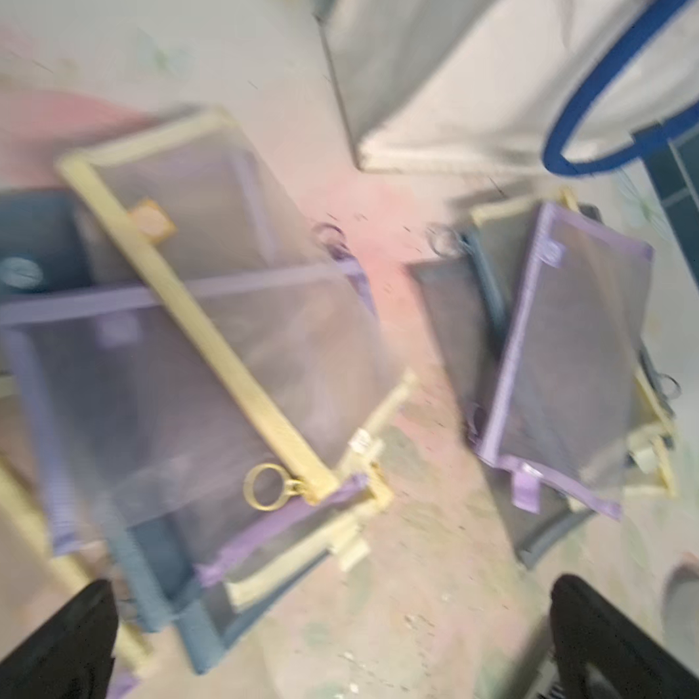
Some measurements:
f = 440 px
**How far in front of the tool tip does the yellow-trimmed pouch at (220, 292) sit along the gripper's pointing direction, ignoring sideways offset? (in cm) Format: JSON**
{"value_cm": 20}

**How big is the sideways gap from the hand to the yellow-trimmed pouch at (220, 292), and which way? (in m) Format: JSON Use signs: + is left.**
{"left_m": 0.07}

